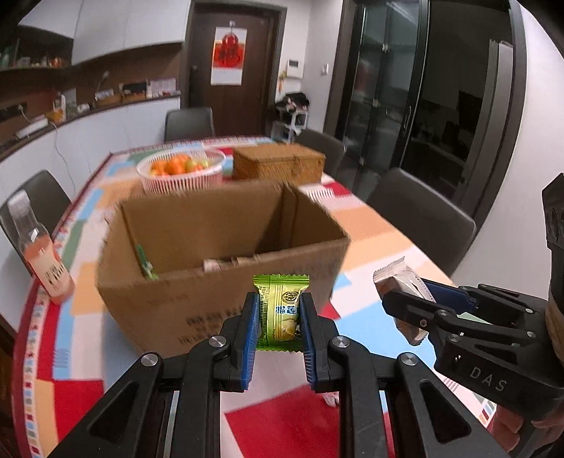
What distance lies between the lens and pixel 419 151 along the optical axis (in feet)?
8.359

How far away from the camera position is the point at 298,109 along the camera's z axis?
2.018 m

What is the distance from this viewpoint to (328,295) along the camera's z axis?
251 millimetres

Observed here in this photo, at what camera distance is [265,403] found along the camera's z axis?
19.7cm

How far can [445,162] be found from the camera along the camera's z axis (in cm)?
224.2

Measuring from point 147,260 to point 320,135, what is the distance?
2.824 feet

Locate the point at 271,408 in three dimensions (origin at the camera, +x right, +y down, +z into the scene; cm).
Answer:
(-1.1, 19.7, 19.2)

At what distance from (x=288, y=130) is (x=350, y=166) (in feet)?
2.429

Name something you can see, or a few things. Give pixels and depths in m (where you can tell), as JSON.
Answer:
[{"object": "wicker case", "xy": [278, 163], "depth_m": 0.584}, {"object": "open cardboard box", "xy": [215, 264]}, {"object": "pink-labelled bottle", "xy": [42, 257]}, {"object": "green snack packet", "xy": [280, 311], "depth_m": 0.112}, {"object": "silver packet", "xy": [397, 283], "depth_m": 0.139}]

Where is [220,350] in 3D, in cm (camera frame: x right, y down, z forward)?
(-2.2, 4.4, 7.1)

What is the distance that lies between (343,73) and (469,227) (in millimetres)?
1762

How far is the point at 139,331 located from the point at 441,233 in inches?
27.12

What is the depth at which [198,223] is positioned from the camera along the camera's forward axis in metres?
0.289

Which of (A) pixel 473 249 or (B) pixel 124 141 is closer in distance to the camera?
(A) pixel 473 249

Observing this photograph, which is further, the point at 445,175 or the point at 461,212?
the point at 445,175

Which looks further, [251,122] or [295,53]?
[251,122]

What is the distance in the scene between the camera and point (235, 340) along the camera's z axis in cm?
7.9

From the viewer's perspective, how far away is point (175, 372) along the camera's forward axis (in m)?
0.061
